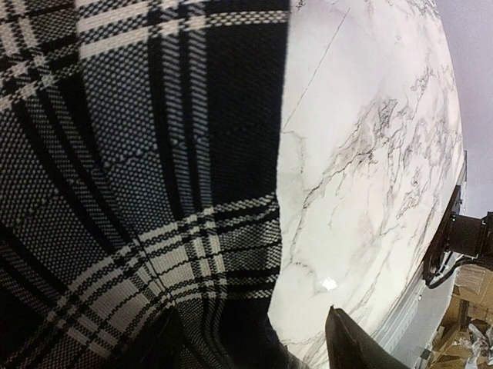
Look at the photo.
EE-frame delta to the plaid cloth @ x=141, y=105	left by 3.4 cm / up by 8.0 cm / forward by 1.3 cm
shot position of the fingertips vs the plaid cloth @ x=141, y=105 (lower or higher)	lower
